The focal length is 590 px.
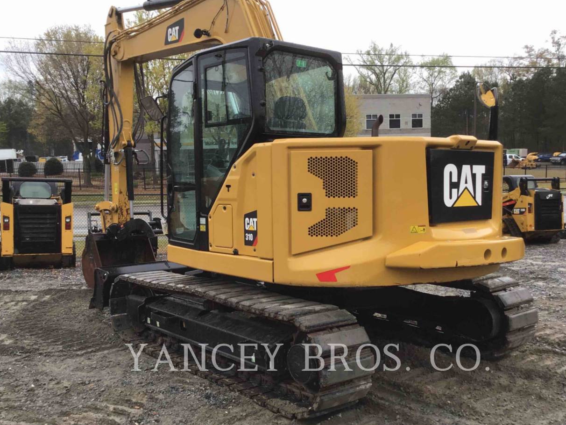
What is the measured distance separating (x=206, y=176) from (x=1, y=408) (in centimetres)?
252

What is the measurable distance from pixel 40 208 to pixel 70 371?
20.2ft

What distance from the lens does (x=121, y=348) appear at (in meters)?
6.28

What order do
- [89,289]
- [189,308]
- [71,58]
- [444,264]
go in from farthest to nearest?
1. [71,58]
2. [89,289]
3. [189,308]
4. [444,264]

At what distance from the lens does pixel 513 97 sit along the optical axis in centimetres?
5896

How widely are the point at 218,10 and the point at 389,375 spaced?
13.7 feet

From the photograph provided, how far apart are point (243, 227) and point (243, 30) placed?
2401 millimetres

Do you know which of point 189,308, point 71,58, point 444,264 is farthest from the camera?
point 71,58

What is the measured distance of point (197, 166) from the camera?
209 inches

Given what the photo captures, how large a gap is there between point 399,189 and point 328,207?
1.76 ft

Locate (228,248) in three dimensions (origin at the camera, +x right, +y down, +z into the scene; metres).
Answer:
(-0.47, 0.31, 5.00)

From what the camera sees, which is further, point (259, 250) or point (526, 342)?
point (526, 342)

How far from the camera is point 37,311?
26.0ft

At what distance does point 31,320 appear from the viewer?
7.46 meters

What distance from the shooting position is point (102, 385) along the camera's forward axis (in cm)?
517

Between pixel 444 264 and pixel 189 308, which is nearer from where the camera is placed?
pixel 444 264

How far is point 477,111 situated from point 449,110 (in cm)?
339

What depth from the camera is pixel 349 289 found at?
5.11 metres

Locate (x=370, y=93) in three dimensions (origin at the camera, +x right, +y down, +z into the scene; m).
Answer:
(8.89, -12.03, 59.52)

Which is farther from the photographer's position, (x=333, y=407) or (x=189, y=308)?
(x=189, y=308)

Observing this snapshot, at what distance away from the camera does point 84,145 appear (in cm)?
3423

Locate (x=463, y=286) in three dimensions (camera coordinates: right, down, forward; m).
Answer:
(1.73, 0.71, 5.56)

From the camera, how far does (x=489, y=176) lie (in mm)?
4869
